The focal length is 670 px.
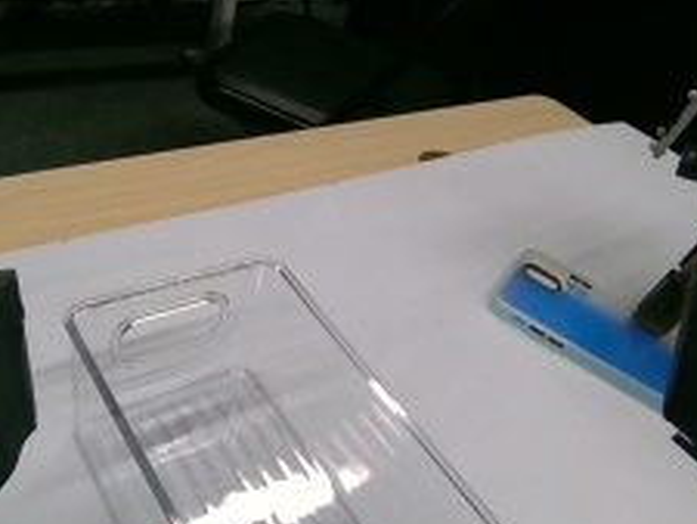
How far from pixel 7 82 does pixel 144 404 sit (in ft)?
5.265

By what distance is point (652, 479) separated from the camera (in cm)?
36.2

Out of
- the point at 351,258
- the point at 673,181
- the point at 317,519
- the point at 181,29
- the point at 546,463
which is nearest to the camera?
the point at 317,519

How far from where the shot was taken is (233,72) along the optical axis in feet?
3.537

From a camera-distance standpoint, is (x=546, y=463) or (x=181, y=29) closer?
(x=546, y=463)

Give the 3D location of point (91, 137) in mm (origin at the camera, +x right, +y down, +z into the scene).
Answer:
(-603, -290, 1554)

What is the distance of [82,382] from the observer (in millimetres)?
270

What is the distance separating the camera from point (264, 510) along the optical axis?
0.287 m

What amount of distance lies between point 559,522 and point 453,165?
31.4 centimetres

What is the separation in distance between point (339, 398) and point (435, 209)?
0.206 m

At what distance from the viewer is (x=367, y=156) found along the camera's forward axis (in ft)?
1.912

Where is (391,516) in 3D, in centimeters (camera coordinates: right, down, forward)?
(2.0, 11.6, 30.4)

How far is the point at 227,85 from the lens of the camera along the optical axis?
1063 mm

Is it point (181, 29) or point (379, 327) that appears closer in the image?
point (379, 327)

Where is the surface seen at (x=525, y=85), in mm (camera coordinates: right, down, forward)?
(334, -335, 1322)

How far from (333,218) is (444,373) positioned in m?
0.142

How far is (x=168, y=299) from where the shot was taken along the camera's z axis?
28.0 cm

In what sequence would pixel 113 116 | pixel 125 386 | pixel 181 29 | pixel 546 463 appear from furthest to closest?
pixel 181 29 > pixel 113 116 > pixel 546 463 > pixel 125 386

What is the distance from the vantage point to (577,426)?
0.378 meters

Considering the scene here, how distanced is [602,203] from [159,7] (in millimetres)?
1968

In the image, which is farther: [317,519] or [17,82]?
[17,82]

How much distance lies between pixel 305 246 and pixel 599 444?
209 mm

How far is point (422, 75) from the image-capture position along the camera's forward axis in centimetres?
122.0
